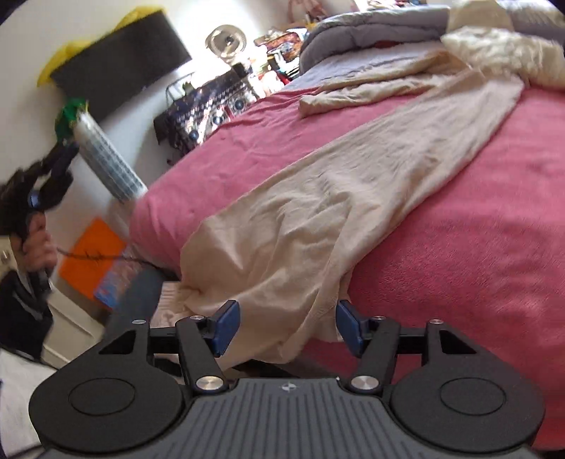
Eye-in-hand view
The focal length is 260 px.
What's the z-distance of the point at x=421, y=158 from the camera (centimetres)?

21.7 cm

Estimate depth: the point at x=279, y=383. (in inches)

2.3 in

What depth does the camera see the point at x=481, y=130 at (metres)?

0.209 m

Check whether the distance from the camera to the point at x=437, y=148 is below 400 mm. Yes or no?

yes

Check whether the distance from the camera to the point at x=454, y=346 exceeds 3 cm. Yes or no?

yes

